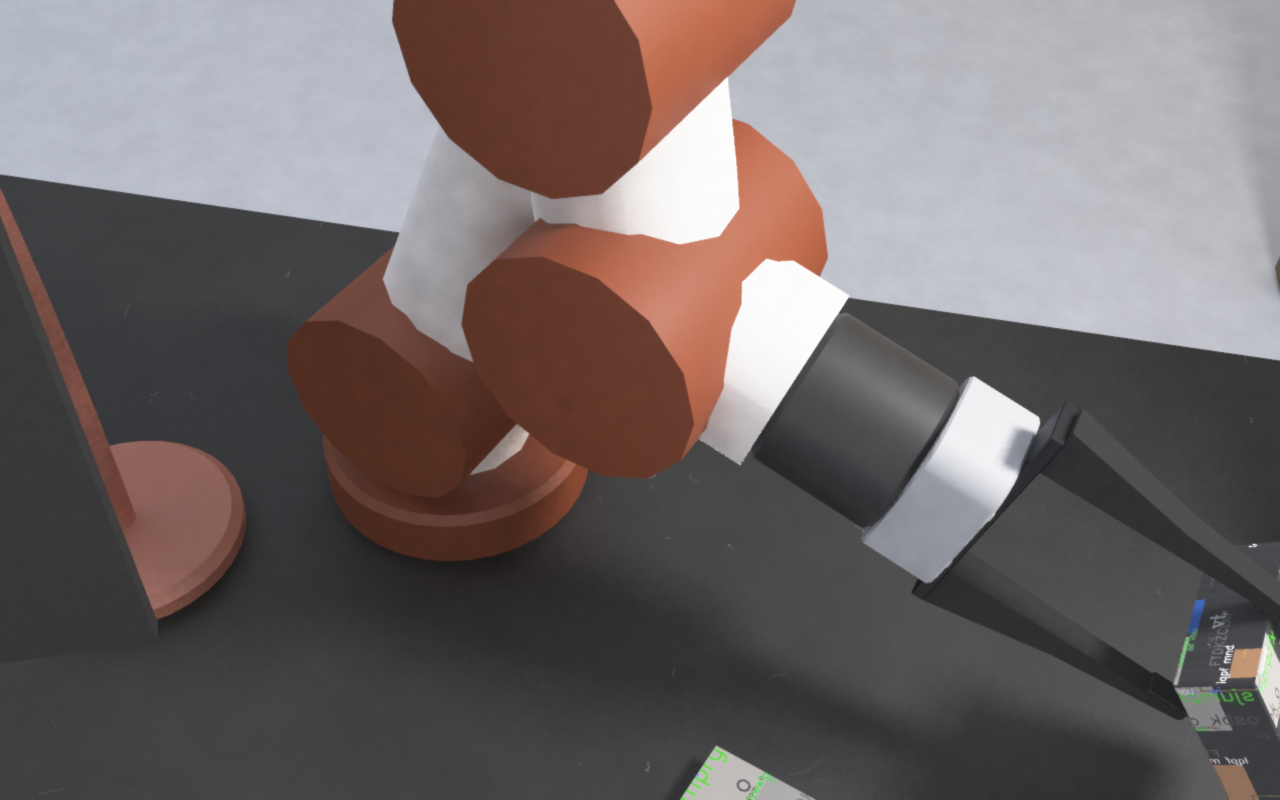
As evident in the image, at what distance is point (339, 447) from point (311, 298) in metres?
0.186

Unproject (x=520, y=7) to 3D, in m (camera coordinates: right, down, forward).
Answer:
(-0.039, -0.129, 0.457)

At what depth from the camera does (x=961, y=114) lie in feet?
7.049

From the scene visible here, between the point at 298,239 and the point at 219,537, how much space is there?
264 mm

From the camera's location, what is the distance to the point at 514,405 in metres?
0.572

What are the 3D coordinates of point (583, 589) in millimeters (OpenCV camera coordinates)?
(-28, 96, 702)

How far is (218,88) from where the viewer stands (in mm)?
2172

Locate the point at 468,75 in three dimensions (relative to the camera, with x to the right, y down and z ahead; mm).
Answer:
(-60, -114, 489)

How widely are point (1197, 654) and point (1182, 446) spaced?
28.0 centimetres

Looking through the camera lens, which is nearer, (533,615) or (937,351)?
(533,615)

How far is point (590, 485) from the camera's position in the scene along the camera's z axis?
2.465ft

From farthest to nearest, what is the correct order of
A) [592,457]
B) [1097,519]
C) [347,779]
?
[1097,519]
[347,779]
[592,457]

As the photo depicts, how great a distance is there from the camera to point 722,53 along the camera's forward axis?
19.24 inches

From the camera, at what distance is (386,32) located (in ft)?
7.539

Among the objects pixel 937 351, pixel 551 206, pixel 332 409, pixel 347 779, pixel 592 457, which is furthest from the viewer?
pixel 937 351

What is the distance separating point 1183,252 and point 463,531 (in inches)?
59.22

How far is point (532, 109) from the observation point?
482 millimetres

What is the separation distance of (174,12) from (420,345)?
6.373ft

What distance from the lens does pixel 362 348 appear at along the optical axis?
633 millimetres

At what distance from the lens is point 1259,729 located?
509 mm

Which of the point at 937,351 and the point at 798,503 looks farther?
the point at 937,351

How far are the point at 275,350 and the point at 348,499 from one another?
0.155 meters
